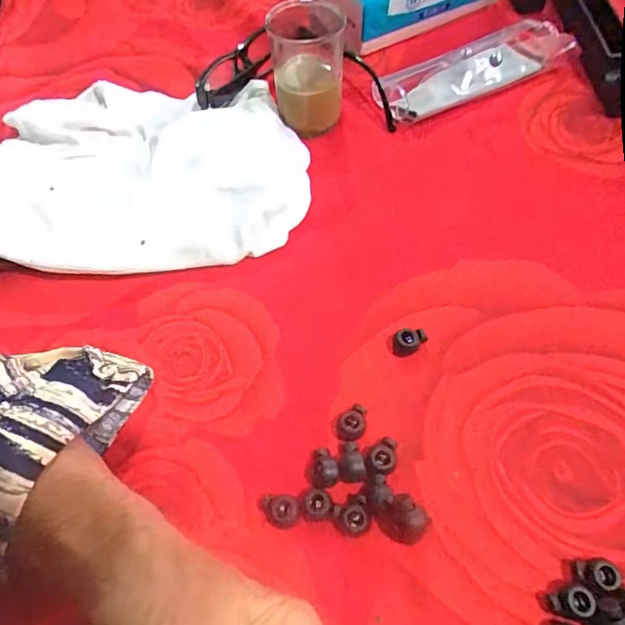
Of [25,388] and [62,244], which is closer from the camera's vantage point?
[25,388]

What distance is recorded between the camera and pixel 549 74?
39.8 centimetres

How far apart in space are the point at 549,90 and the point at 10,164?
402 millimetres

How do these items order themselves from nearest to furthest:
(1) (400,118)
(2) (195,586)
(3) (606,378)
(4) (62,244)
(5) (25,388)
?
(2) (195,586) → (5) (25,388) → (3) (606,378) → (4) (62,244) → (1) (400,118)

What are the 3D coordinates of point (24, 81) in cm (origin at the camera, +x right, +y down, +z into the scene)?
(-25.4, -20.4, 44.6)

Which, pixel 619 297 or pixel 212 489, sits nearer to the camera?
pixel 212 489

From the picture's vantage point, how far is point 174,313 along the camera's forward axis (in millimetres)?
316

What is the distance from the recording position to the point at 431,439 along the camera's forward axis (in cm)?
27.0

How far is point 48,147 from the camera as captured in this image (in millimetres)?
363

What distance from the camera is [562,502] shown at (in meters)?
0.249

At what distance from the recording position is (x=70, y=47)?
46.1 centimetres

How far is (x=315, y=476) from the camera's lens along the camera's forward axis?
257 mm

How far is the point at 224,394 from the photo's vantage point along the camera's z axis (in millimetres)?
289

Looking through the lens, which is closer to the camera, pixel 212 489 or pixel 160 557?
pixel 160 557

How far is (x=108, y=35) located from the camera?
0.465m

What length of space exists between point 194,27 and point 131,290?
288 millimetres

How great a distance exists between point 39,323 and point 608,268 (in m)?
0.355

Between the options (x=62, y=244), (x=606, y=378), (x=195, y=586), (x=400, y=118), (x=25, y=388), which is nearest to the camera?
(x=195, y=586)

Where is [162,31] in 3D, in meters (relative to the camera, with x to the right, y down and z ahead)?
(-0.140, -0.263, 0.473)

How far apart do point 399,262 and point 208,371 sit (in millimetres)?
139

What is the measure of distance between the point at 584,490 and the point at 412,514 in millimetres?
91

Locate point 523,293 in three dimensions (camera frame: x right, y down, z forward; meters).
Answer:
(0.129, -0.012, 0.308)

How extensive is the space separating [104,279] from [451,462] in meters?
0.241
